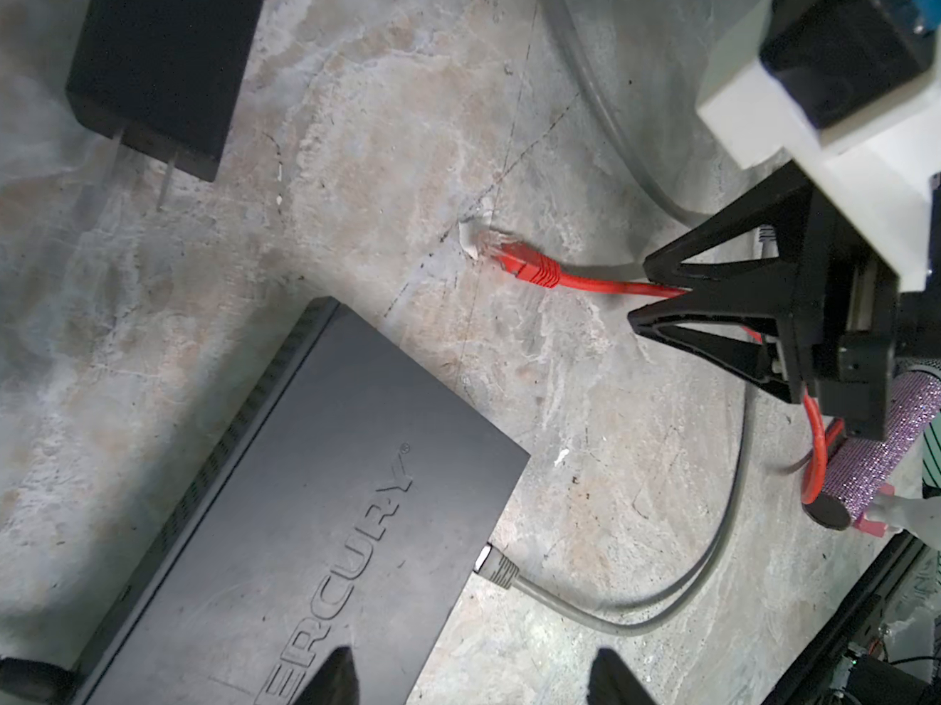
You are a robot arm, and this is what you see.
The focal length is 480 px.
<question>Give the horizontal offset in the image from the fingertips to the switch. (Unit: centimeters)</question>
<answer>That's 5.9 cm to the left.</answer>
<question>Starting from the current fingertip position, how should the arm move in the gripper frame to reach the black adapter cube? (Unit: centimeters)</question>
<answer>You'd move 7.7 cm to the left, 10.4 cm up and 8.5 cm forward.</answer>
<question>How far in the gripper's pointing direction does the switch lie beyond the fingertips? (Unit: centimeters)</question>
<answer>It's 5.5 cm.</answer>
